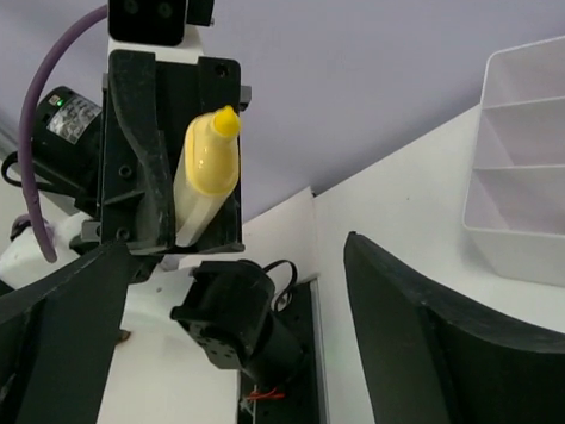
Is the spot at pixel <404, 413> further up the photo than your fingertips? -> no
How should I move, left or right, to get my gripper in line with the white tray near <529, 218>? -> right
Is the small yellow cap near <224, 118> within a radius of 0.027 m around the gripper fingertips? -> no
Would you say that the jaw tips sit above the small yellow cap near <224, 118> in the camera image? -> no
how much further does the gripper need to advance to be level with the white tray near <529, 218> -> 5.9 in
